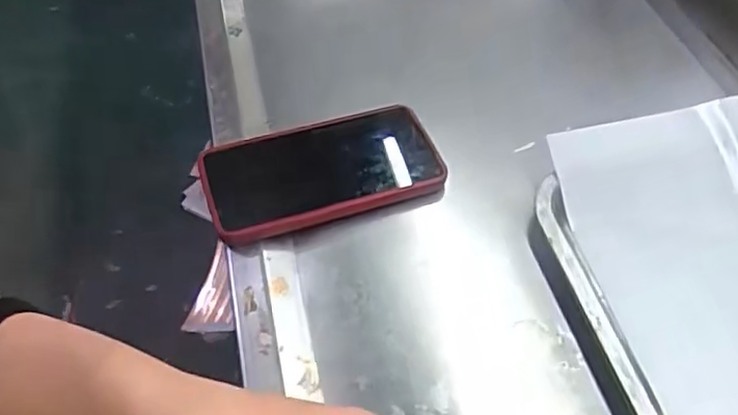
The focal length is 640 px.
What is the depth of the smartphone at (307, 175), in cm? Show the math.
Edges: (206, 203), (436, 146)
Real span across the view ~ 16.8 cm
Span in pixels = sqrt((436 - 206)**2 + (203 - 146)**2) = 237 px
Distance from the camera = focal length * real span / span in pixels = 640 * 16.8 / 237 = 45.4 cm
